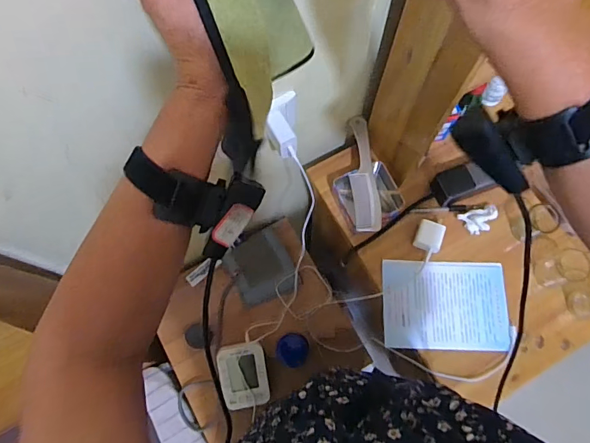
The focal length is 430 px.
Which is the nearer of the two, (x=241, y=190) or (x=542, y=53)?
(x=542, y=53)

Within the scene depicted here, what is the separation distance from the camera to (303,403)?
0.458 m

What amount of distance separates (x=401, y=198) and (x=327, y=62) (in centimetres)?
27.7

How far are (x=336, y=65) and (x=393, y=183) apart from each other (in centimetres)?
23.7

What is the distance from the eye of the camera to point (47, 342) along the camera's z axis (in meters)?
0.276

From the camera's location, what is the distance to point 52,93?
438 mm

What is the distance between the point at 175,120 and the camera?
29.2 centimetres

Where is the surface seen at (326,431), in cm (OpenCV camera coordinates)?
(2.6, 17.6, 35.7)

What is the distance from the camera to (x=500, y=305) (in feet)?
2.382

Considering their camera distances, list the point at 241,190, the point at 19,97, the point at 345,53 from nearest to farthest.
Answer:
the point at 241,190, the point at 19,97, the point at 345,53

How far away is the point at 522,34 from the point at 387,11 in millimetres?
369

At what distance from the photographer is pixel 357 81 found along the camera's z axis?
70.1 cm

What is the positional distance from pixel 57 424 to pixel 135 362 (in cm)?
6.3

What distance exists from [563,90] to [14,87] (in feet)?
1.505

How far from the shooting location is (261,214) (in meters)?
1.024

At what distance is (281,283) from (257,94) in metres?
0.738

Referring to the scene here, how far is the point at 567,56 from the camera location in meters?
0.245

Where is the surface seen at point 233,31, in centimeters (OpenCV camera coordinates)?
(-4.0, -12.4, 27.9)

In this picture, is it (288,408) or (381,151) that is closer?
(288,408)

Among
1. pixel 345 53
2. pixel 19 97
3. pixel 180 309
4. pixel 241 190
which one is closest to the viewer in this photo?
pixel 241 190

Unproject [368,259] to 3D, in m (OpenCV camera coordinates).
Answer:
(0.132, 0.068, 0.766)

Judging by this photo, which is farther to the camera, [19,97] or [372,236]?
[372,236]

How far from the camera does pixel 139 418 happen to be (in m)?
0.312
